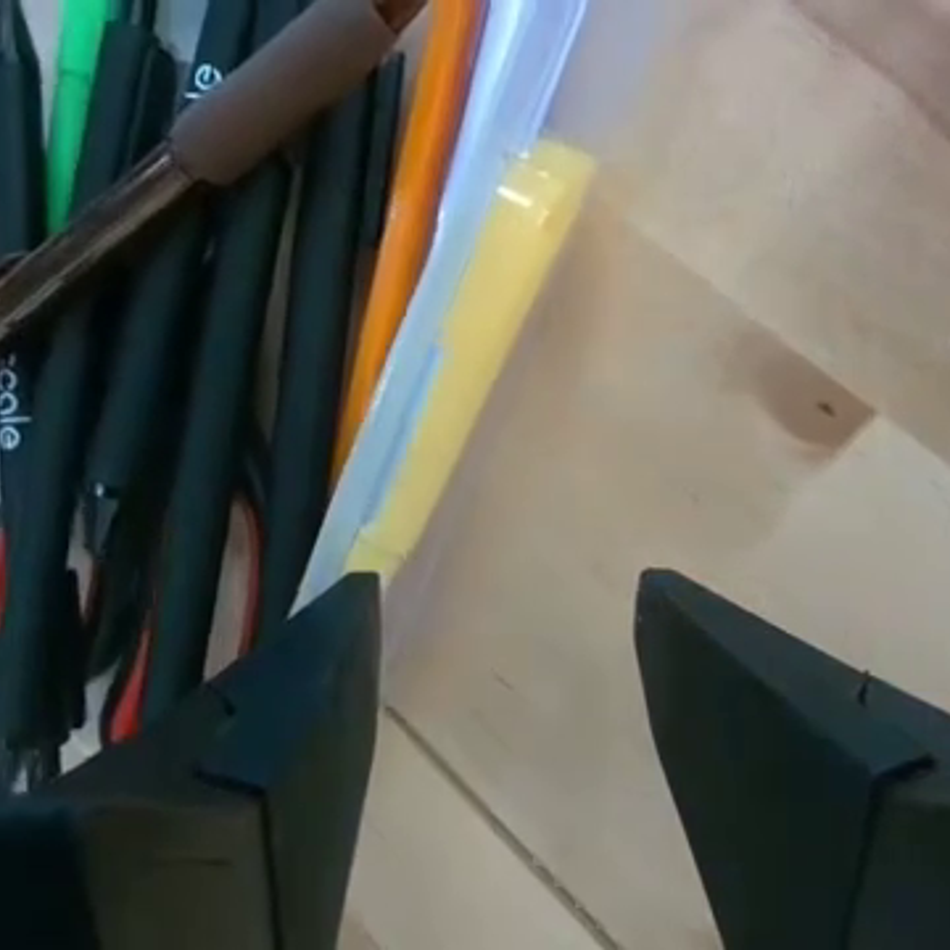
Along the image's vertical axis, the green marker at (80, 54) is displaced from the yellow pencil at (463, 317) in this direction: up.
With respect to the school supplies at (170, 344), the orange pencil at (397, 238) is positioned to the right in the frame.
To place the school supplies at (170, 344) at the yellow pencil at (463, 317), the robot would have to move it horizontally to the right in the image.
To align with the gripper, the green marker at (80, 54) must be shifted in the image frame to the right.
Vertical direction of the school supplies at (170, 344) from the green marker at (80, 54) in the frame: down
